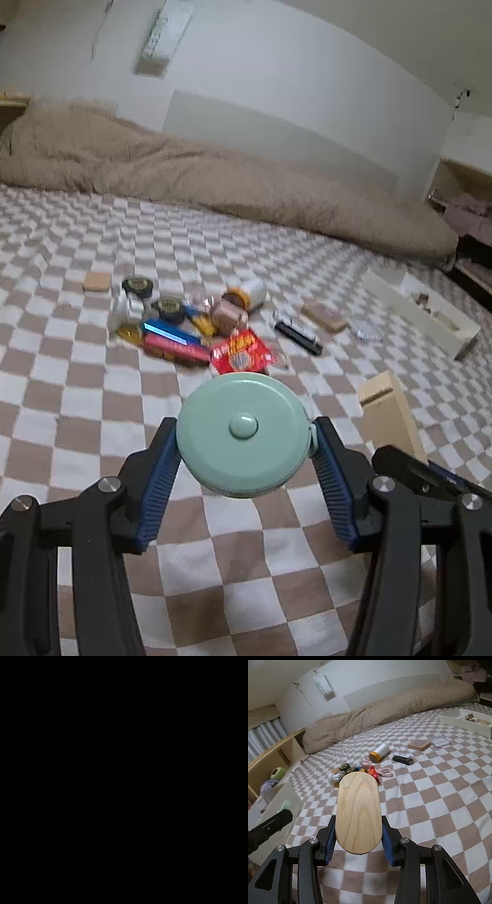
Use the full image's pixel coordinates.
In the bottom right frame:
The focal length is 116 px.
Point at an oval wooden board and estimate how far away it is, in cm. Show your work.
Position in the image: (359, 814)
Opposite edges: (336, 813), (381, 813)
Size in pixels = 381 − 336 = 45 px
Actual size ≈ 4.3 cm
Distance = focal length × actual size ÷ size in pixels = 116 × 4.3 ÷ 45 = 11.1 cm
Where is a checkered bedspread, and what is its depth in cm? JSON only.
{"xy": [442, 802], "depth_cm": 17.6}
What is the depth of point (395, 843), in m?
0.076
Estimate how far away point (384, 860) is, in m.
0.154
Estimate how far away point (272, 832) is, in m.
0.103
